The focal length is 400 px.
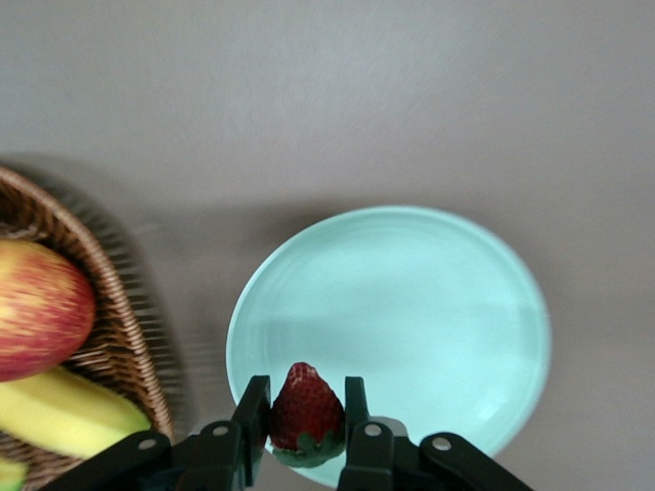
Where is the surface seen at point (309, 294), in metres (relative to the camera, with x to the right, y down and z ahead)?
(-0.014, 0.028, 0.255)

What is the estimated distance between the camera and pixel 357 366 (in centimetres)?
26.9

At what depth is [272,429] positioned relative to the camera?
149 mm

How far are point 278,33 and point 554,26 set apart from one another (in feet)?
0.503

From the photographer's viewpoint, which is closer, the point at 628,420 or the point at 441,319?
the point at 441,319

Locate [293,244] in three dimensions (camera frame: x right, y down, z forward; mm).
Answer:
(-21, -3, 228)

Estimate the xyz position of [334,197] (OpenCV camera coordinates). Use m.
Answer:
(0.002, -0.032, 0.244)

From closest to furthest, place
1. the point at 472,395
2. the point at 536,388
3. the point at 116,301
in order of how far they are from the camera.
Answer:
the point at 116,301, the point at 536,388, the point at 472,395

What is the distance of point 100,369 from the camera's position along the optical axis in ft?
0.873

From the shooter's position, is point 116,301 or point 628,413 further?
point 628,413

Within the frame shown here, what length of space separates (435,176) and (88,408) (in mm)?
250

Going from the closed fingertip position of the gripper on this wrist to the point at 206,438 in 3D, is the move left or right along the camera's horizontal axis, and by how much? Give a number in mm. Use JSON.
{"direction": "left", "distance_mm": 26}

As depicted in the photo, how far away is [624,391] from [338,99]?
0.283 m

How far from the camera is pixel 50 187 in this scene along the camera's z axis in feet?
0.790

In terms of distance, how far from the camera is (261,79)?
226 millimetres

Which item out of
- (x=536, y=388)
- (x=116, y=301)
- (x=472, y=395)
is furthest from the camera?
(x=472, y=395)

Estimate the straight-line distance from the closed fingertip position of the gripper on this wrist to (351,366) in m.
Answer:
0.109

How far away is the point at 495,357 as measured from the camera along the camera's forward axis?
0.855 feet

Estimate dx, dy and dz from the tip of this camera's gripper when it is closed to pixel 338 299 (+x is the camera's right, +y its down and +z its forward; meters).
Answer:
(0.015, -0.031, 0.092)

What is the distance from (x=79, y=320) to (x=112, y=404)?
0.062 metres

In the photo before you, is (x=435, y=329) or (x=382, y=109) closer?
(x=382, y=109)

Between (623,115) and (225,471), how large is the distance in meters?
0.275

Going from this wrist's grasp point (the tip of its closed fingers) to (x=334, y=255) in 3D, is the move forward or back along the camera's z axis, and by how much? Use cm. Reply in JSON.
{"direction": "forward", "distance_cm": 8.2}

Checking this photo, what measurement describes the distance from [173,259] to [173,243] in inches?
0.40

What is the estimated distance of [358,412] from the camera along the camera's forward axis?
0.131 meters

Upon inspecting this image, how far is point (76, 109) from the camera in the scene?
9.04 inches

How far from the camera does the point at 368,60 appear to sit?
0.224 metres
